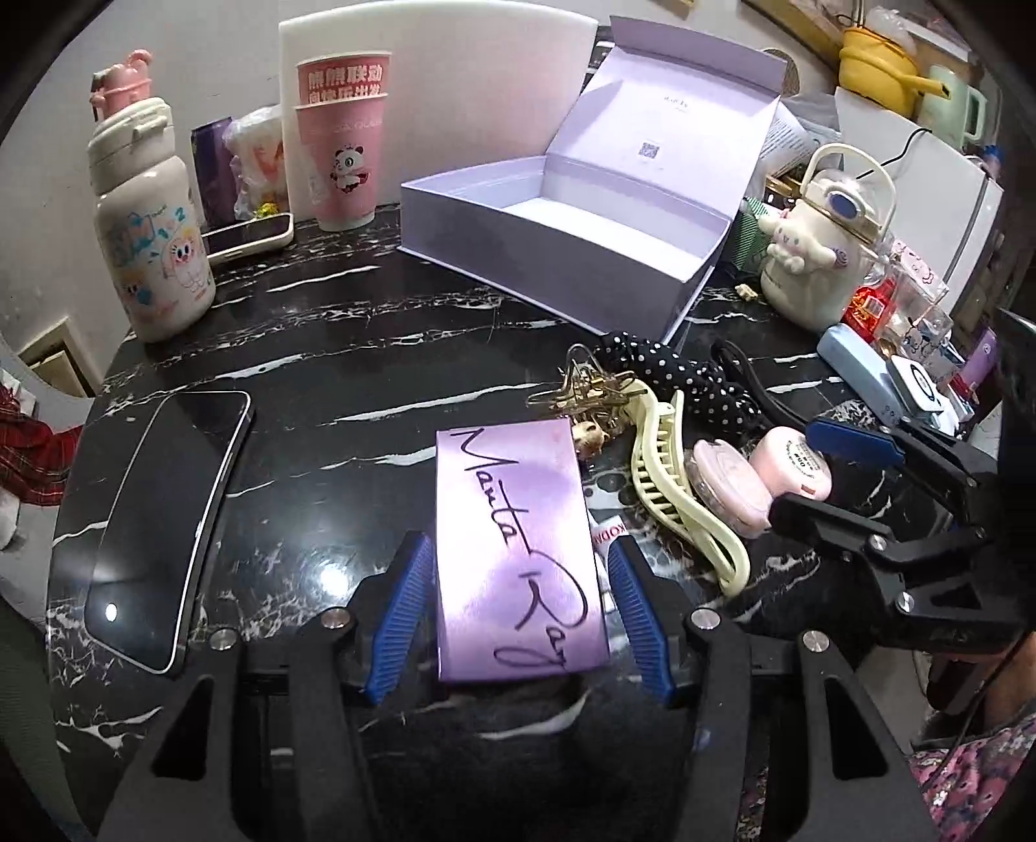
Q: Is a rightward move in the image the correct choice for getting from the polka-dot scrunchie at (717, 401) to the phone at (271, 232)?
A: no
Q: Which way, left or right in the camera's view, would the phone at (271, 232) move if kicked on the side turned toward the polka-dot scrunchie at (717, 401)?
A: left
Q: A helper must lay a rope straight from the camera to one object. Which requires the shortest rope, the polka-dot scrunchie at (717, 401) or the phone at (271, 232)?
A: the polka-dot scrunchie
